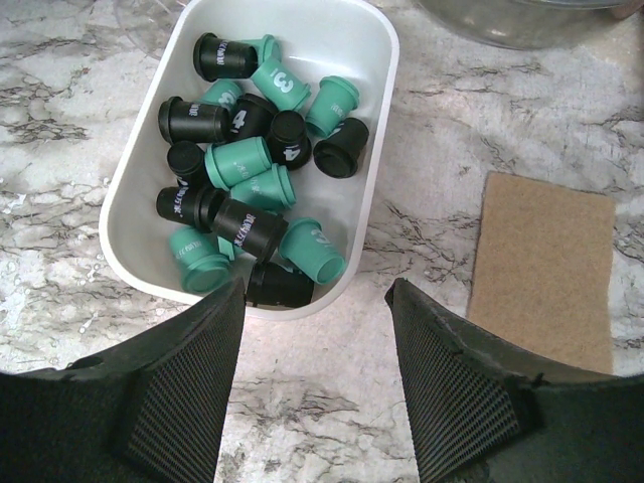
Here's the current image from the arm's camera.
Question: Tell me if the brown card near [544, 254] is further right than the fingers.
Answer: yes

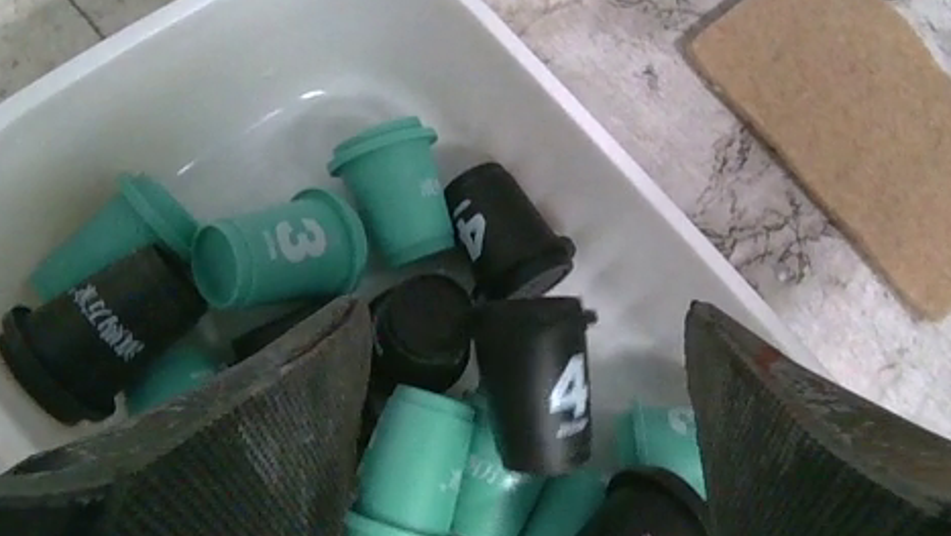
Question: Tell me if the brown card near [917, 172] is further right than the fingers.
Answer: yes

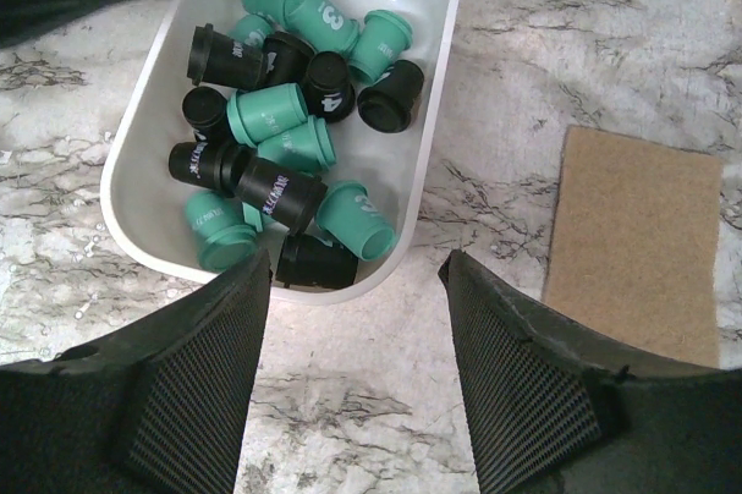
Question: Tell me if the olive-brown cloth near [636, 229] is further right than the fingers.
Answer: yes

